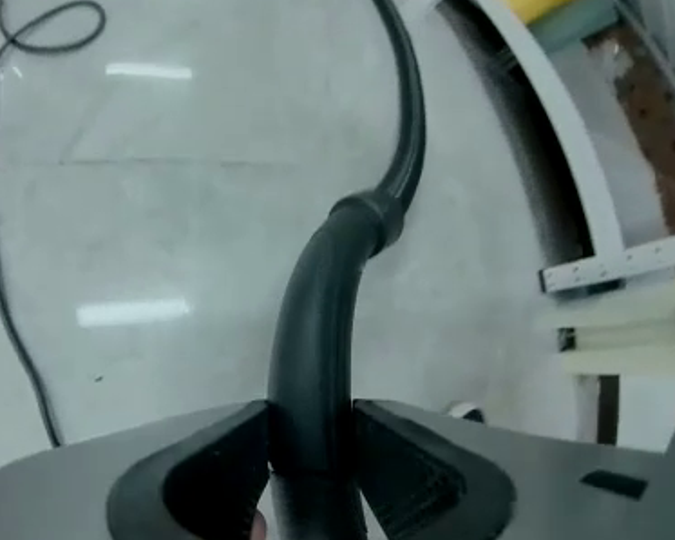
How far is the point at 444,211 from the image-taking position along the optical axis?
426 mm

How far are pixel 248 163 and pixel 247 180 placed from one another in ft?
0.064

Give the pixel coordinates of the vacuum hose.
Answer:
(346, 296)

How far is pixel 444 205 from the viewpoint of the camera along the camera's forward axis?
1.405ft

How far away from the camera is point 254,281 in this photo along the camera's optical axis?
0.817 ft

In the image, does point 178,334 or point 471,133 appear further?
point 471,133

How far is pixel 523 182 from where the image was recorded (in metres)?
0.663

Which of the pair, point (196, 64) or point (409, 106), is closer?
point (196, 64)

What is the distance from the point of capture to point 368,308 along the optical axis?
31.4 centimetres

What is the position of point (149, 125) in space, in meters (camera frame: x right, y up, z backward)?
(-0.183, 0.144, -0.215)

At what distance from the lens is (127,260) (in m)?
0.193

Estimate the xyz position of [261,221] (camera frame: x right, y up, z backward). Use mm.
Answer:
(-75, 48, -262)

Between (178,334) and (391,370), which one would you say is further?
(391,370)

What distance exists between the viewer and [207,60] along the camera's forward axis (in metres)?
0.256

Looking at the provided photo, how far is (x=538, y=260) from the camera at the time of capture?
0.616 m

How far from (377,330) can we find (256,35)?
1.401 feet

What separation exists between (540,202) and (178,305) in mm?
923

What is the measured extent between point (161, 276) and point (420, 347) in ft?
1.022
